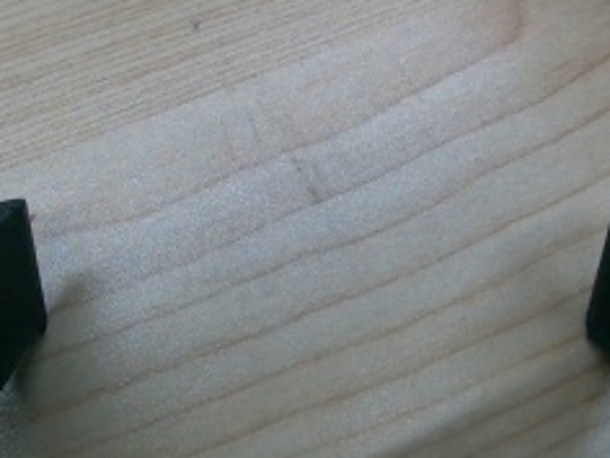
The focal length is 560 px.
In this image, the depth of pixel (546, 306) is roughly 10.1 centimeters.
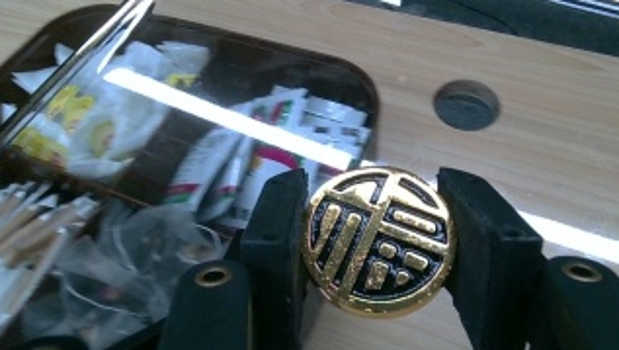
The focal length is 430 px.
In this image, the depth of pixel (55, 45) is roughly 31.9 centimeters.
